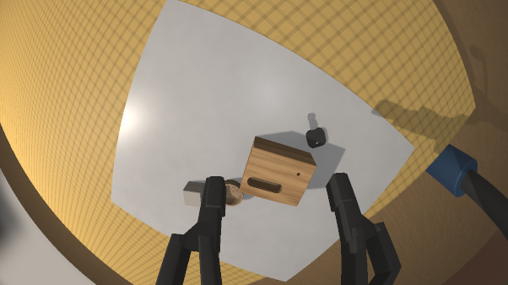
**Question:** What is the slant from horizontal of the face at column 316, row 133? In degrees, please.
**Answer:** 1

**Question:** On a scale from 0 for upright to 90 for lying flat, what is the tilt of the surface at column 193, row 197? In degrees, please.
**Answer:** 90

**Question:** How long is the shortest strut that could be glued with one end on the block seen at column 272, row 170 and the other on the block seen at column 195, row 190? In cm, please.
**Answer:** 5.6

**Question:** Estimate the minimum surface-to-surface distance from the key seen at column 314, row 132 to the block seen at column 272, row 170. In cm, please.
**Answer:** 0.8

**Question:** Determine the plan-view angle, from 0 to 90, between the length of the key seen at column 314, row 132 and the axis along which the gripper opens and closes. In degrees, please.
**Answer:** 72

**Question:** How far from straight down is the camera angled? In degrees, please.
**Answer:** 20

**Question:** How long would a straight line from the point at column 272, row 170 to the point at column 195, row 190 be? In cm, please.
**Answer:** 11.3

